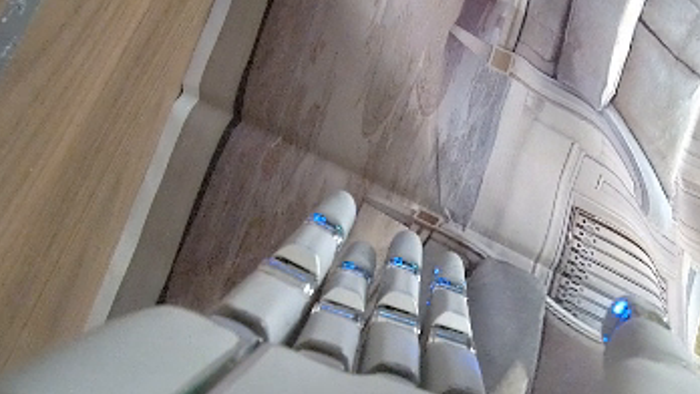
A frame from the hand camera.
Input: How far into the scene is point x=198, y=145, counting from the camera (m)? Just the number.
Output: 0.488
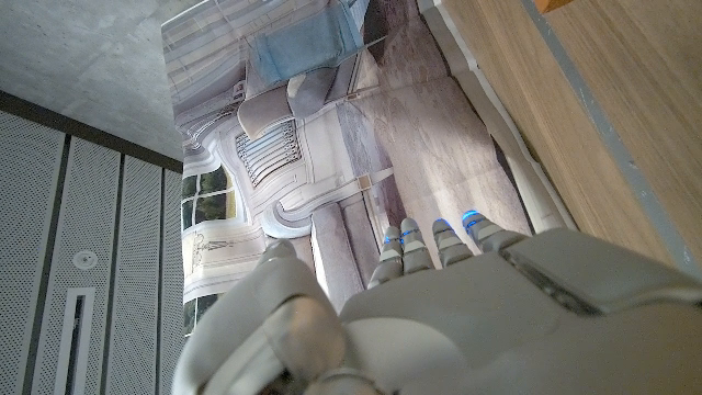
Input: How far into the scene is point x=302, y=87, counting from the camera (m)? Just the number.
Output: 0.612
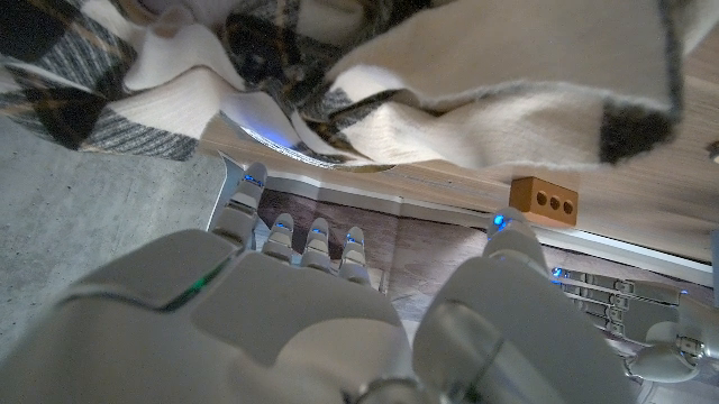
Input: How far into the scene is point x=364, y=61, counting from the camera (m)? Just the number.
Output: 0.120
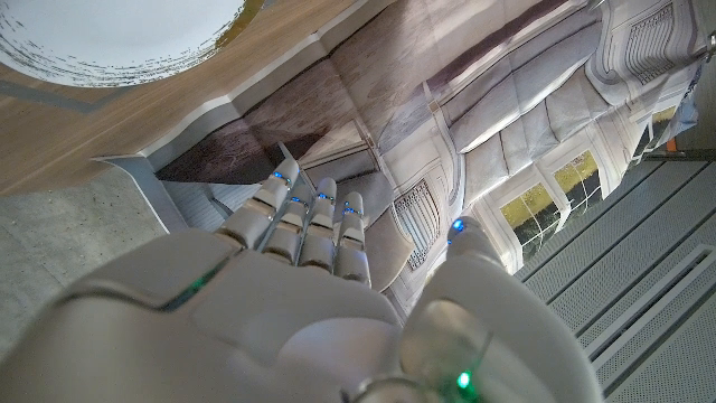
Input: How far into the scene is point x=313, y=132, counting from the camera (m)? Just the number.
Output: 0.585
